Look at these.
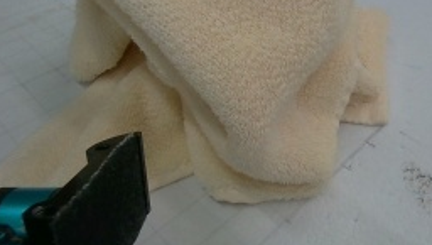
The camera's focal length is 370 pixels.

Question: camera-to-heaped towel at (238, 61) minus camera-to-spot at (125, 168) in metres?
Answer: 0.058

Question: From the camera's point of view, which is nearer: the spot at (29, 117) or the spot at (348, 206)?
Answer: spot at (348, 206)

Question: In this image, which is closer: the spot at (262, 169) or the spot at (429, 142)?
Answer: spot at (262, 169)

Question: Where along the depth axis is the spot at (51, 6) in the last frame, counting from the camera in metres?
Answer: 0.344

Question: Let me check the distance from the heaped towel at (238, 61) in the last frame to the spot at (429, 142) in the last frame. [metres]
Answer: 0.130

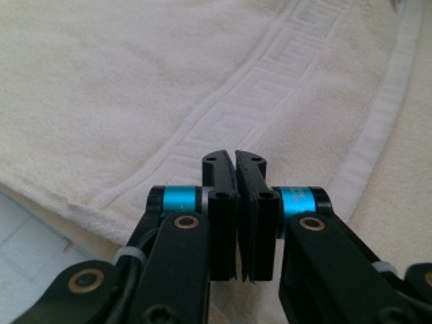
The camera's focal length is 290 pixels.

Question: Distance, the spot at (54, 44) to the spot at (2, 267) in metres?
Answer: 0.164

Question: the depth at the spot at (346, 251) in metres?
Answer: 0.063

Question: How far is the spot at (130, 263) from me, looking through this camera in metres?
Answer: 0.063

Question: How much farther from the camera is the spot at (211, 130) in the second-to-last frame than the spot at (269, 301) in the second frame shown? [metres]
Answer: 0.080

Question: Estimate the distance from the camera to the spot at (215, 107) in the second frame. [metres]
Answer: 0.182

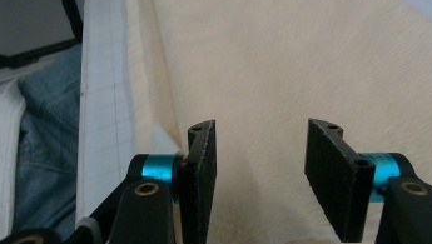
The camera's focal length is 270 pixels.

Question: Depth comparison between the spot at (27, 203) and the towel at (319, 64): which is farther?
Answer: spot at (27, 203)

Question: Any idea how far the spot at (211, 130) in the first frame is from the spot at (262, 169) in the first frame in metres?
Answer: 0.031

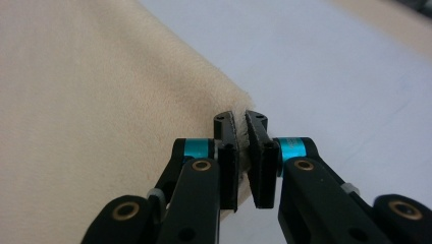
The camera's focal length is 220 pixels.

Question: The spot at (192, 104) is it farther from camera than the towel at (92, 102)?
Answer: Nope.

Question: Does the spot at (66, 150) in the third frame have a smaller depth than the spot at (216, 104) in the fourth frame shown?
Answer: Nope.

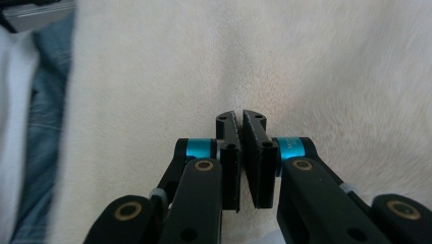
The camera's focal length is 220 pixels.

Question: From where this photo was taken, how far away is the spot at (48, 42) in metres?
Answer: 0.284

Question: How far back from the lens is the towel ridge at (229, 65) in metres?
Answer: 0.155

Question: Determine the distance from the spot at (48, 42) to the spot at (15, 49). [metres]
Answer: 0.055

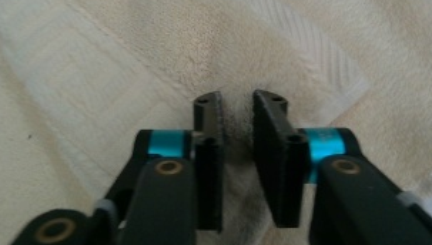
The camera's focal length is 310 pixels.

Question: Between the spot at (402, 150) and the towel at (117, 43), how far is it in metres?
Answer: 0.125

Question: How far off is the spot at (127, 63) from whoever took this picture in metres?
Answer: 0.137

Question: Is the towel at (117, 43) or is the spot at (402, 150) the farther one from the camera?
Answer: towel at (117, 43)

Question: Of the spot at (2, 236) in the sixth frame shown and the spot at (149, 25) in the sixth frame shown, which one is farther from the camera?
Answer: spot at (149, 25) in the sixth frame shown

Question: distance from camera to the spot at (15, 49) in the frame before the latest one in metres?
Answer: 0.236

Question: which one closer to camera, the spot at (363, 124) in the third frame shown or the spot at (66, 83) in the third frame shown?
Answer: spot at (363, 124) in the third frame shown

